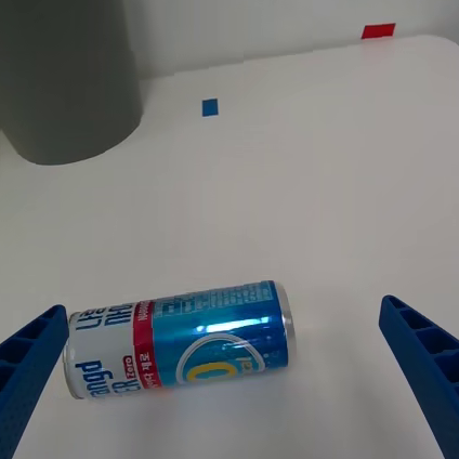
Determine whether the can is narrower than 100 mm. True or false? True.
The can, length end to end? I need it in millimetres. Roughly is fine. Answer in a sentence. The longest visible dimension of the can is 134 mm.
